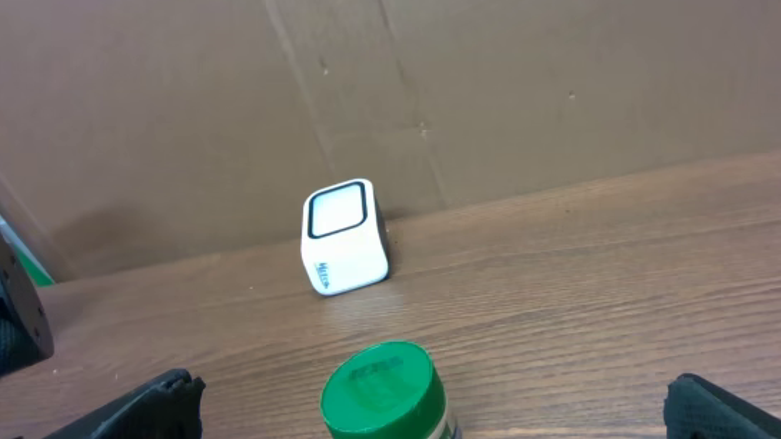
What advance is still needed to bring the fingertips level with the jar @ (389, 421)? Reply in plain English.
3.7 inches or so.
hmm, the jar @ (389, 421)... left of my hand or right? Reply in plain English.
Left!
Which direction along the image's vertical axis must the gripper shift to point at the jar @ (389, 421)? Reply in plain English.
In the picture, down.
